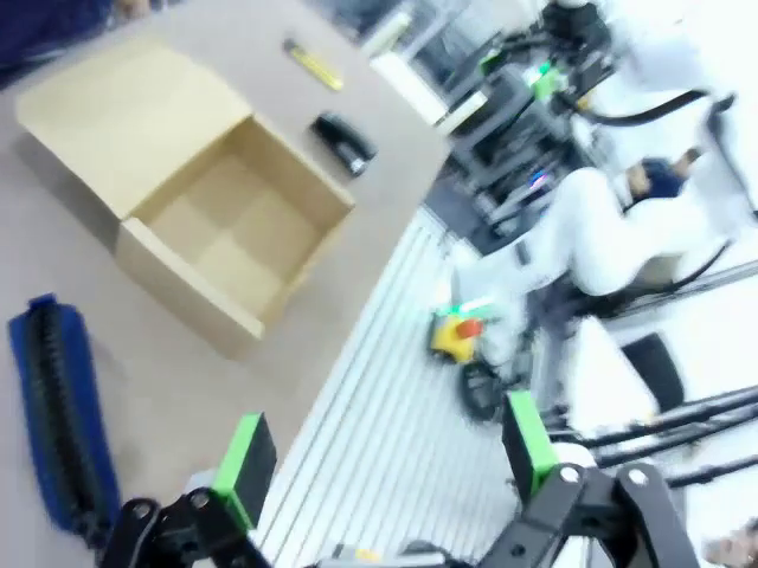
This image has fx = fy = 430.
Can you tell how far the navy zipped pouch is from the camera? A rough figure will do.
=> 26 cm
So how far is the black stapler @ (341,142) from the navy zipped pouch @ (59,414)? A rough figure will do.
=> 57 cm
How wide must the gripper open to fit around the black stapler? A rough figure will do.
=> 5 cm
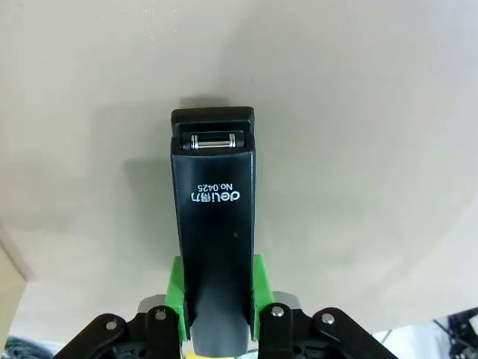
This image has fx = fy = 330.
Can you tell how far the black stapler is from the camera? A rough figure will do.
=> 12 cm
